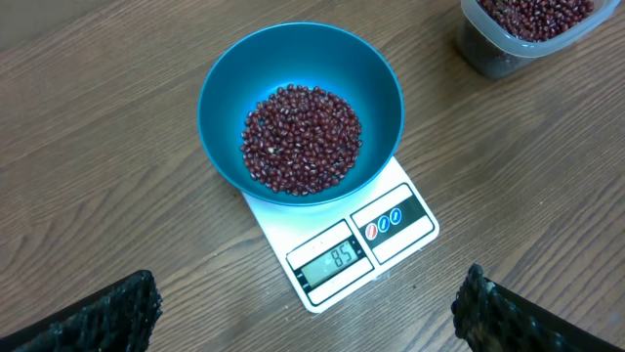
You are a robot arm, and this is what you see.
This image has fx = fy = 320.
### Compute the norm of the vector from the scale at [396, 217] to the bowl at [224, 93]. (Unit: inches)
8.0 inches

### Depth estimate for the bowl at [224, 93], please. (Unit: inches)
11.3 inches

### Now find how far the spot at [44, 254] is from the spot at [277, 231]. (Unit: inches)
9.6 inches

### Distance between the spot at [428, 141] and the spot at [51, 257] please
(Unit: inches)
16.5 inches

### In the actual world, the spot at [371, 158] is how far from the spot at [503, 31]? (Unit: inches)
7.7 inches

### Tell me if the spot at [44, 254] is nearer to the camera than 5 inches. Return a boolean.
False

### Has the scale at [396, 217] got more than 30 inches of space between it and the camera? Return a boolean.
False

